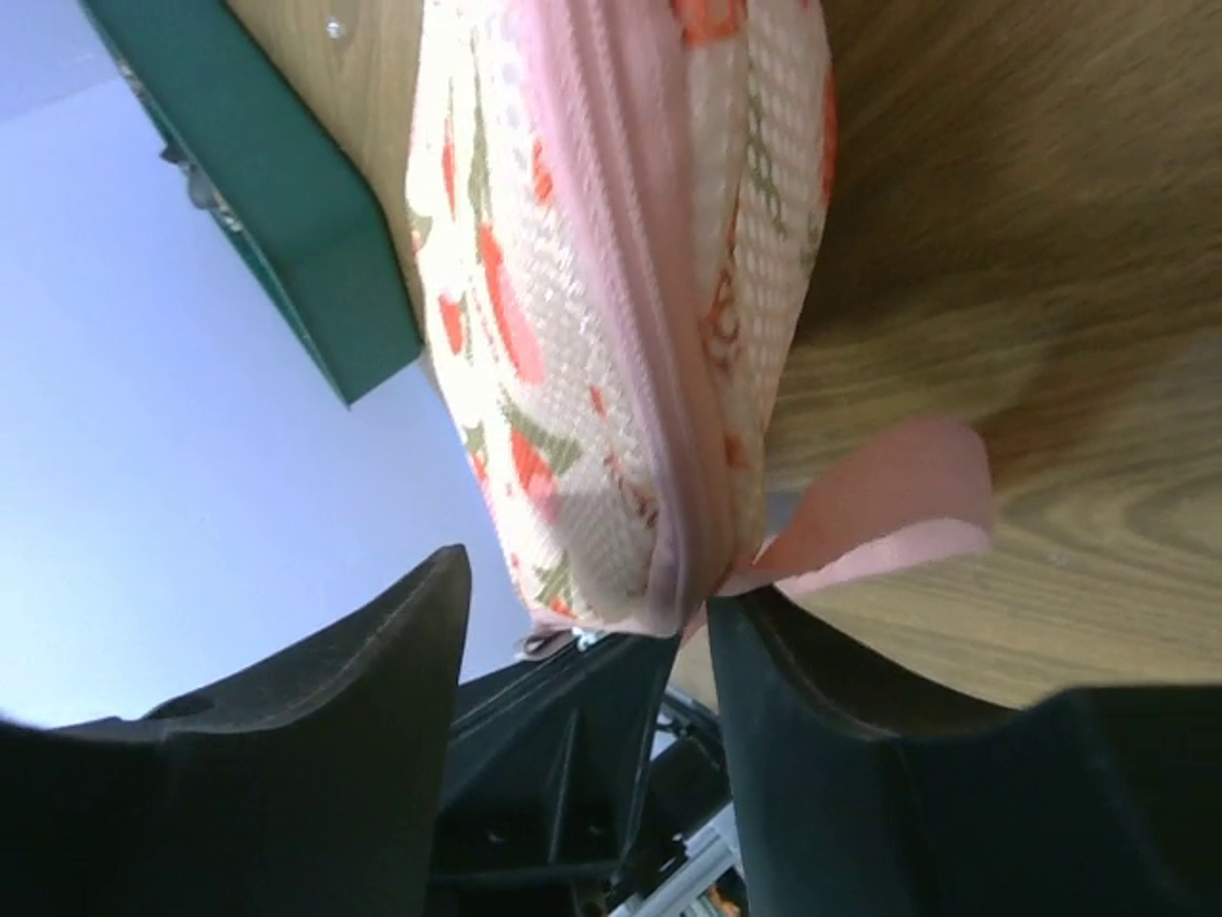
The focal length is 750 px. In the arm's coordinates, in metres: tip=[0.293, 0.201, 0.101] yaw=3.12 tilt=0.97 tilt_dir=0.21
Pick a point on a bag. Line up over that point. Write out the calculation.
Bag: pixel (621, 161)
Going straight down, the gripper lands at: (892, 355)
Error right in the picture ≈ -0.018 m
Error up in the picture ≈ 0.073 m
Picture right, in the arm's axes = (cos(yaw), sin(yaw)) = (cos(3.12), sin(3.12)) = (-1.000, 0.022)
Picture up, in the arm's axes = (-sin(yaw), cos(yaw)) = (-0.022, -1.000)
Move = error right * picture right + error up * picture up = -0.018 * (-1.000, 0.022) + 0.073 * (-0.022, -1.000) = (0.016, -0.073) m
Goal = tip + move = (0.293, 0.201) + (0.016, -0.073) = (0.309, 0.128) m
Distance to move = sqrt(0.016^2 + (-0.073)^2) = 0.075 m
Lined up before moving (within 0.02 m)? 0.075 >= 0.02, so no
